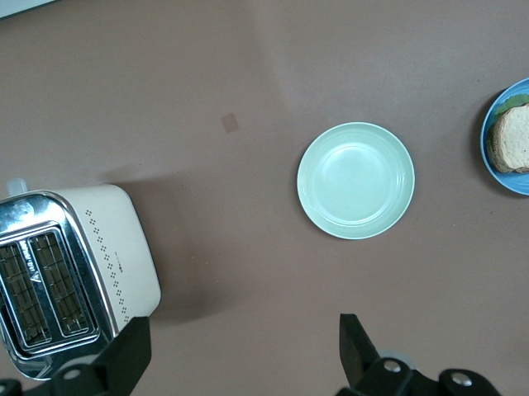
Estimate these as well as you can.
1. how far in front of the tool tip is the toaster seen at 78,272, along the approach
9.4 in from the fingertips.
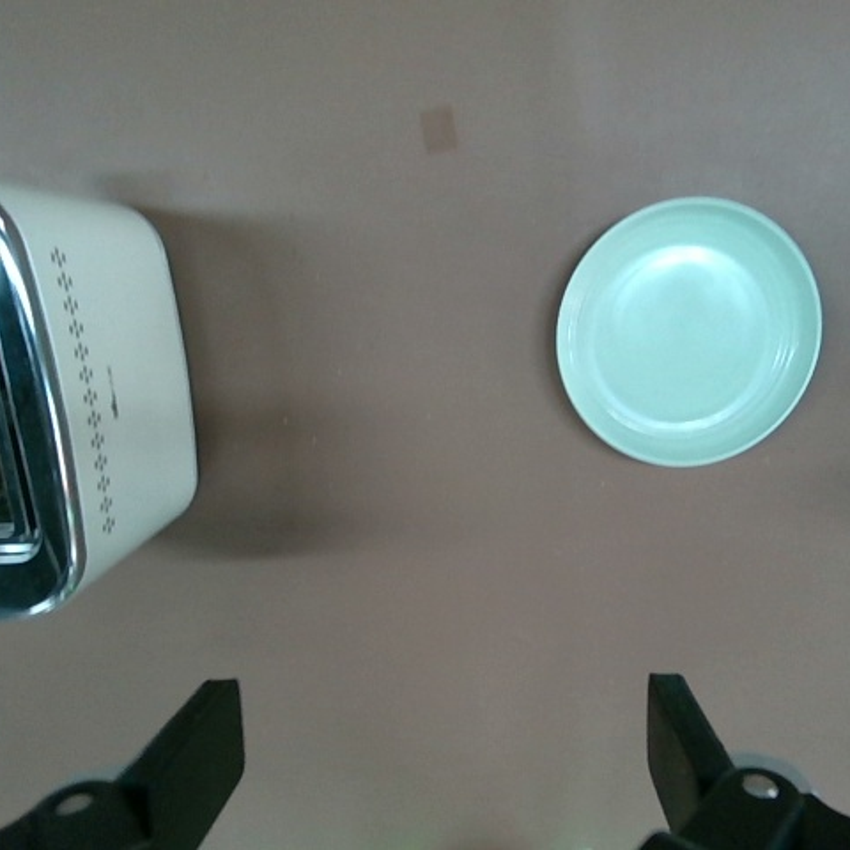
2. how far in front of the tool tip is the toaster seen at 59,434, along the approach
8.2 in from the fingertips.
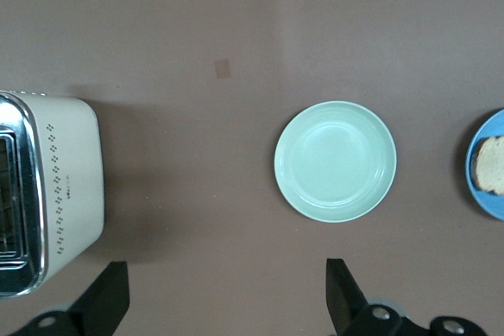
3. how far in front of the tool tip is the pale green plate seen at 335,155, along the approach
15.5 in from the fingertips.
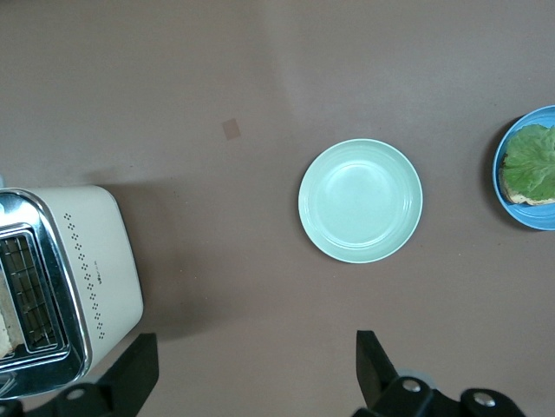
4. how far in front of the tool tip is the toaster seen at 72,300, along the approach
8.7 in from the fingertips.
